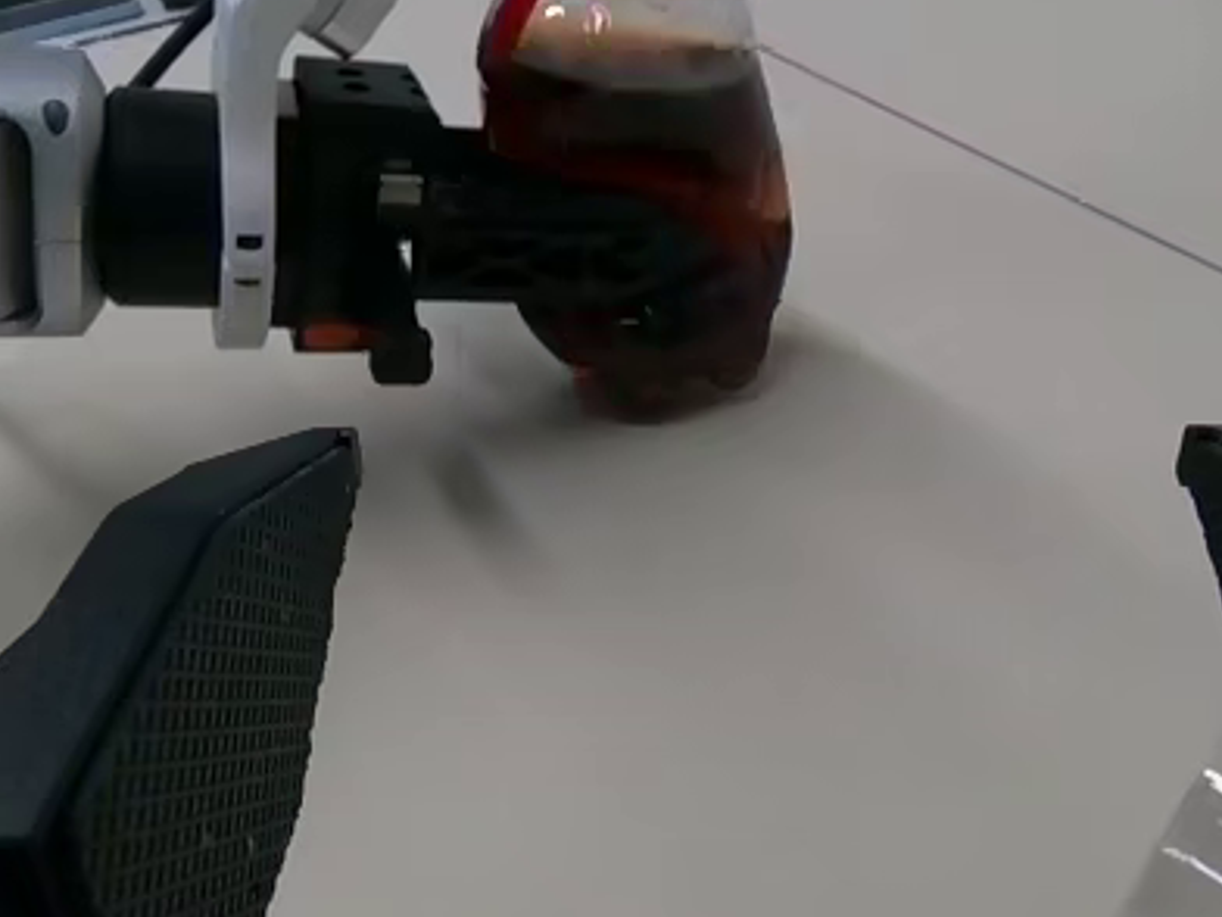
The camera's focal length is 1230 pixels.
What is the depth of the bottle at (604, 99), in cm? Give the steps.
Physical span ~ 6.7 cm
Endpoints: (489, 123), (757, 68)
Span in pixels = sqrt((757 - 489)**2 + (123 - 68)**2) = 274 px
Depth = focal length * physical span / span in pixels = 1230 * 6.7 / 274 = 30.1 cm
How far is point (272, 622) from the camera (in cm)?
8.2
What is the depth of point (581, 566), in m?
0.297
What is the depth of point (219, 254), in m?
0.273
